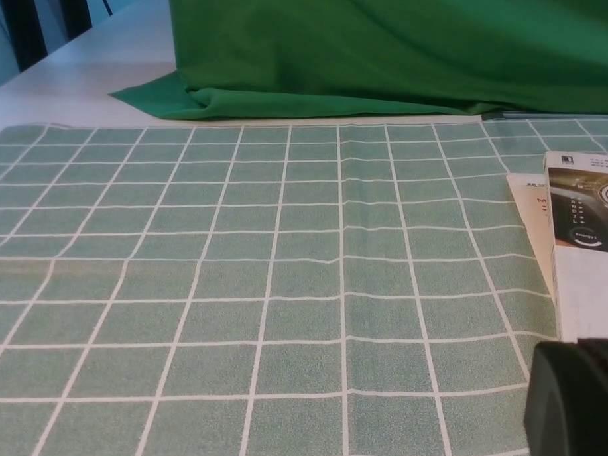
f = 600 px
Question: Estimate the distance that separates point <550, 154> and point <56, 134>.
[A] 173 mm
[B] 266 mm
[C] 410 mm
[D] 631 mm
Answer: [C]

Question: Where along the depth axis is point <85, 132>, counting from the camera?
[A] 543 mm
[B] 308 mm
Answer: [A]

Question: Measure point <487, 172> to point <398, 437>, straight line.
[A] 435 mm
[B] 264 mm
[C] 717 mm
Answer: [B]

